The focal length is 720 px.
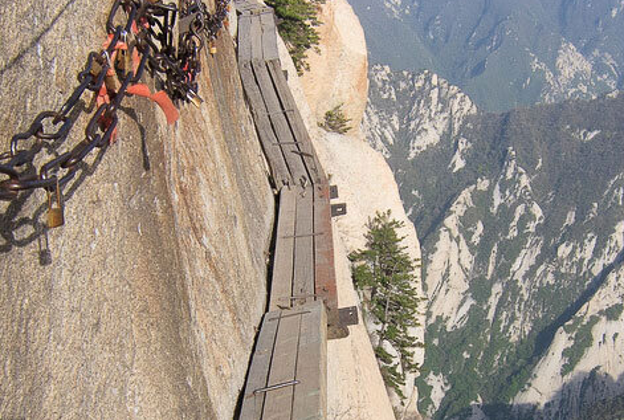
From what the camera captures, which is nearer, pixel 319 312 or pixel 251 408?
pixel 251 408

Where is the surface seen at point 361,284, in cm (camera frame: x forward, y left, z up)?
(2302, -159, -242)

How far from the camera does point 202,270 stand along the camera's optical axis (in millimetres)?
6466

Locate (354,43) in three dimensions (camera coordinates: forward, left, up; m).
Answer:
(29.08, -1.69, 6.44)

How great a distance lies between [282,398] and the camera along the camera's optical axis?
21.0ft

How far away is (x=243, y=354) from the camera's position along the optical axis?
7.20 metres

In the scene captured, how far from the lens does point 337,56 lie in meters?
27.6

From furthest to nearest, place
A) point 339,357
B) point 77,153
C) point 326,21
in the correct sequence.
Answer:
point 326,21, point 339,357, point 77,153

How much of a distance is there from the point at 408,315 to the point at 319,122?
7.71 meters

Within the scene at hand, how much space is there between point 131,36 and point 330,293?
409 centimetres

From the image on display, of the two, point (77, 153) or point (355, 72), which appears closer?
point (77, 153)

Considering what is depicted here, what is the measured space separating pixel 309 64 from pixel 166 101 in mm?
21238

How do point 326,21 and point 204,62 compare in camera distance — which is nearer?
point 204,62

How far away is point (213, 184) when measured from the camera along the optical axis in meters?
7.65

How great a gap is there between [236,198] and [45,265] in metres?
4.80

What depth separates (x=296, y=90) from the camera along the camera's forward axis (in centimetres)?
1925

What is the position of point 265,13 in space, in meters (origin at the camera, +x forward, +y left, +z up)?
(16.92, 1.03, 4.36)

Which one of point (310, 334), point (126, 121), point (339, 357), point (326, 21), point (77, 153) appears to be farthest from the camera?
point (326, 21)

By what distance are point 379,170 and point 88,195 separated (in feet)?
69.3

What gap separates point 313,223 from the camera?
10.5 metres

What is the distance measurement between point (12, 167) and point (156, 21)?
3.37 meters

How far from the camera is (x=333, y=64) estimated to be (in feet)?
89.9

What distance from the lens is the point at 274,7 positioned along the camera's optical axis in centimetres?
2244
